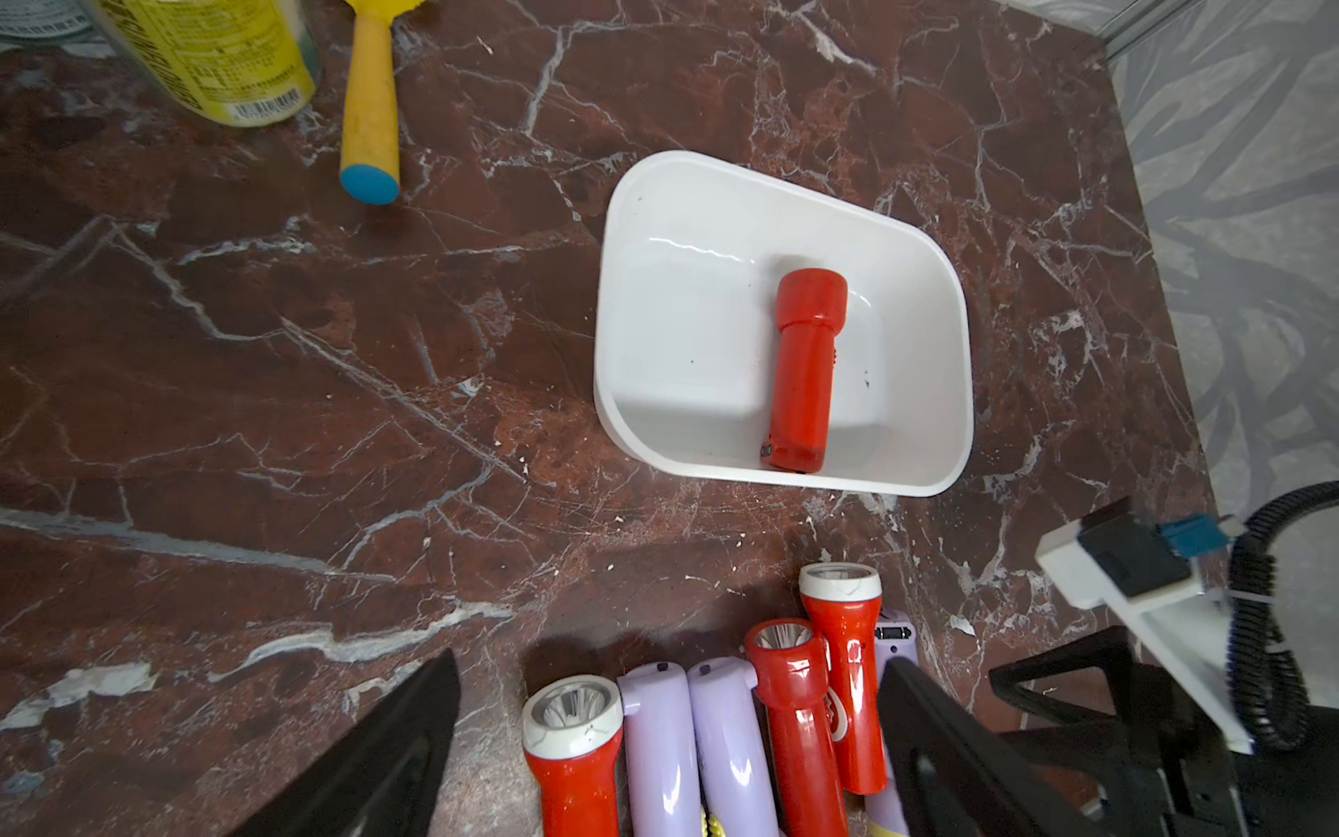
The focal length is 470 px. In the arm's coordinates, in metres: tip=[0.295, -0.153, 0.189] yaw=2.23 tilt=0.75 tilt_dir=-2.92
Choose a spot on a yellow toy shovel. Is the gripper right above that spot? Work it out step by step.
Yellow toy shovel: pixel (369, 152)
Spot straight below the gripper: (549, 578)
Gap right in the picture ≈ -0.099 m
Gap up in the picture ≈ 0.194 m
Picture right, in the arm's axes = (cos(yaw), sin(yaw)) = (cos(2.23), sin(2.23)) = (-0.612, 0.790)
Picture up, in the arm's axes = (-sin(yaw), cos(yaw)) = (-0.790, -0.612)
Move = gap right × picture right + gap up × picture up = -0.099 × (-0.612, 0.790) + 0.194 × (-0.790, -0.612) = (-0.093, -0.197) m
Goal = tip + move = (0.295, -0.153) + (-0.093, -0.197) = (0.202, -0.350) m
Distance to move = √((-0.093)² + (-0.197)²) = 0.218 m
Lined up (within 0.02 m)? 0.218 ≥ 0.02, so no
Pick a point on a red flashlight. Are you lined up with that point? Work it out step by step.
Red flashlight: pixel (574, 710)
Spot straight below the gripper: (549, 578)
Gap right in the picture ≈ 0.011 m
Gap up in the picture ≈ -0.056 m
Picture right, in the arm's axes = (cos(yaw), sin(yaw)) = (cos(2.23), sin(2.23)) = (-0.612, 0.790)
Picture up, in the arm's axes = (-sin(yaw), cos(yaw)) = (-0.790, -0.612)
Move = gap right × picture right + gap up × picture up = 0.011 × (-0.612, 0.790) + (-0.056) × (-0.790, -0.612) = (0.038, 0.043) m
Goal = tip + move = (0.295, -0.153) + (0.038, 0.043) = (0.333, -0.110) m
Distance to move = √(0.038² + 0.043²) = 0.057 m
Lined up (within 0.02 m)? 0.057 ≥ 0.02, so no
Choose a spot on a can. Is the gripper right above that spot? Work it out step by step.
Can: pixel (230, 56)
Spot straight below the gripper: (549, 578)
Gap right in the picture ≈ -0.153 m
Gap up in the picture ≈ 0.219 m
Picture right, in the arm's axes = (cos(yaw), sin(yaw)) = (cos(2.23), sin(2.23)) = (-0.612, 0.790)
Picture up, in the arm's axes = (-sin(yaw), cos(yaw)) = (-0.790, -0.612)
Move = gap right × picture right + gap up × picture up = -0.153 × (-0.612, 0.790) + 0.219 × (-0.790, -0.612) = (-0.079, -0.255) m
Goal = tip + move = (0.295, -0.153) + (-0.079, -0.255) = (0.216, -0.408) m
Distance to move = √((-0.079)² + (-0.255)²) = 0.267 m
Lined up (within 0.02 m)? 0.267 ≥ 0.02, so no
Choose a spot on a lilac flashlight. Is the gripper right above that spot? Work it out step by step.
Lilac flashlight: pixel (736, 782)
Spot straight below the gripper: (549, 578)
Gap right in the picture ≈ 0.095 m
Gap up in the picture ≈ -0.096 m
Picture right, in the arm's axes = (cos(yaw), sin(yaw)) = (cos(2.23), sin(2.23)) = (-0.612, 0.790)
Picture up, in the arm's axes = (-sin(yaw), cos(yaw)) = (-0.790, -0.612)
Move = gap right × picture right + gap up × picture up = 0.095 × (-0.612, 0.790) + (-0.096) × (-0.790, -0.612) = (0.018, 0.134) m
Goal = tip + move = (0.295, -0.153) + (0.018, 0.134) = (0.313, -0.019) m
Distance to move = √(0.018² + 0.134²) = 0.135 m
Lined up (within 0.02 m)? 0.135 ≥ 0.02, so no
